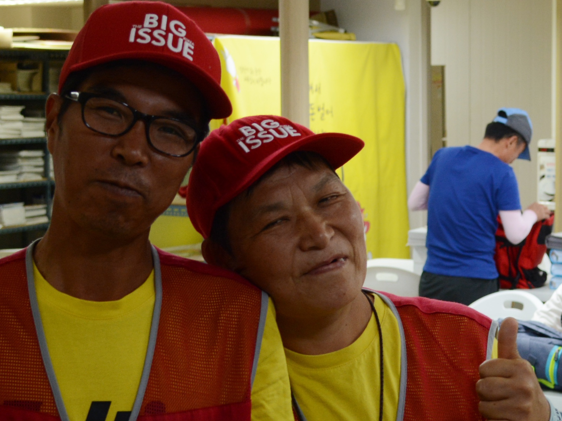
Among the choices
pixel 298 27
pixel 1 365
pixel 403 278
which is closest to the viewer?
pixel 1 365

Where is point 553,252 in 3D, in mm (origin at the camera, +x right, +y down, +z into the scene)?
(1373, 208, 5002)

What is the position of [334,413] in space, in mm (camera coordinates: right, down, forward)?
(73, 276, 1358)

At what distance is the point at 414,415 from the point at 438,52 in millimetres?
7597

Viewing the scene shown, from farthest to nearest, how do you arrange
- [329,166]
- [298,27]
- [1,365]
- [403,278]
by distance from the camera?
[403,278]
[298,27]
[329,166]
[1,365]

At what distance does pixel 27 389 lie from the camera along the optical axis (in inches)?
47.7

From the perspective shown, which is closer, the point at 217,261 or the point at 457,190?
the point at 217,261

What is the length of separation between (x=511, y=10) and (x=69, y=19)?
3.65 metres

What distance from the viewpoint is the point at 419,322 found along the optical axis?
57.0 inches

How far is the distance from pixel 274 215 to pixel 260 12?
6.10 m

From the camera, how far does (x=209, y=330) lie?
1283mm

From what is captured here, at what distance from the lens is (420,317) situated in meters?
1.45

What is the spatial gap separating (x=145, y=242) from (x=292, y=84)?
3.02m

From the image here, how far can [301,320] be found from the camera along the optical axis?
1.39 meters

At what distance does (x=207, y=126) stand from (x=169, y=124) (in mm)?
92

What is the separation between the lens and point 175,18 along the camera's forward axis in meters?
1.32

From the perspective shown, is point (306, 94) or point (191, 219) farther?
point (306, 94)

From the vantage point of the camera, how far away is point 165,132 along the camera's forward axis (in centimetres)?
130

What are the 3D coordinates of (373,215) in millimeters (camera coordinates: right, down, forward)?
(690, 35, 7506)

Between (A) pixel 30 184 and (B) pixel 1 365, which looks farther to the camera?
(A) pixel 30 184

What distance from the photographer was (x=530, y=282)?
5056 millimetres

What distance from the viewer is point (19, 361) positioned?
4.00 feet

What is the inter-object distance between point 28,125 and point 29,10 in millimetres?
2109
